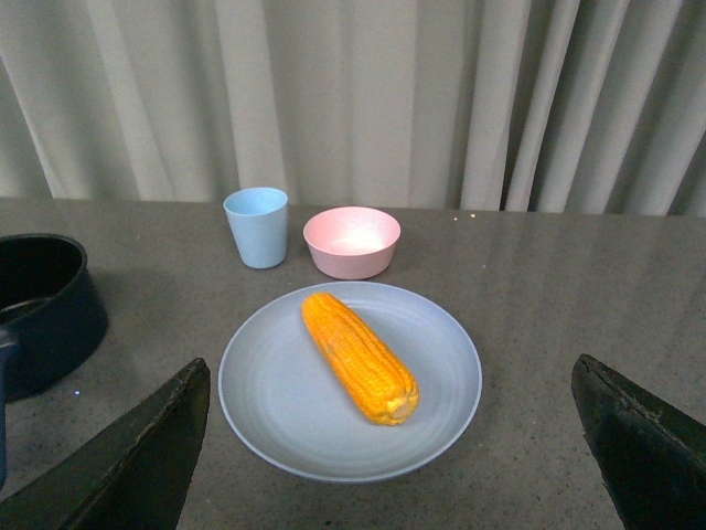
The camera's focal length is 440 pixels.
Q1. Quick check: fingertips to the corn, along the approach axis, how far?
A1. ~200 millimetres

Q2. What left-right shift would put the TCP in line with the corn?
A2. left by 4 millimetres

